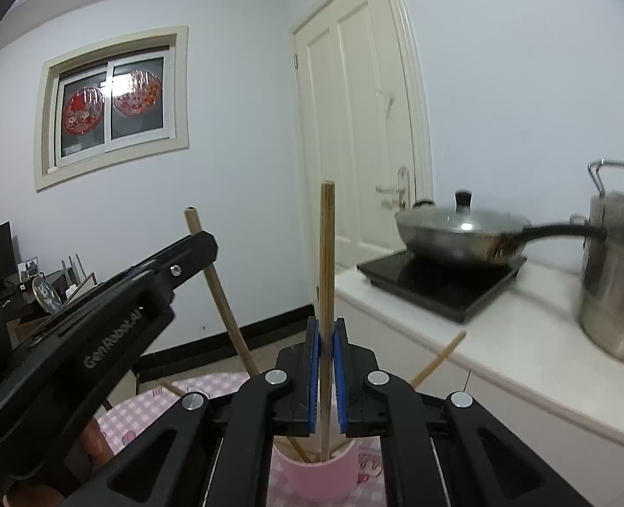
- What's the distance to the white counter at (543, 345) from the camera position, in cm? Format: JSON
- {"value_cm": 27.4}
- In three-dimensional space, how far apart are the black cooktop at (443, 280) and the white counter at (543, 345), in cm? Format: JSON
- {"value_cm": 23.1}
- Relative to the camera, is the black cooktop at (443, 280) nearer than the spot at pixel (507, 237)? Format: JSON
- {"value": false}
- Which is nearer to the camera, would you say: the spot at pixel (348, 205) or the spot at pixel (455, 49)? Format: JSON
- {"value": "spot at pixel (455, 49)"}
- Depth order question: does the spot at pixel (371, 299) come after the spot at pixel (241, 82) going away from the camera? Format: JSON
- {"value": false}
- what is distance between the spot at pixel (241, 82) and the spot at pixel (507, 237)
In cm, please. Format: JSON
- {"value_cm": 157.9}
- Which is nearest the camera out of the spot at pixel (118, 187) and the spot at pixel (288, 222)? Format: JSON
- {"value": "spot at pixel (118, 187)"}
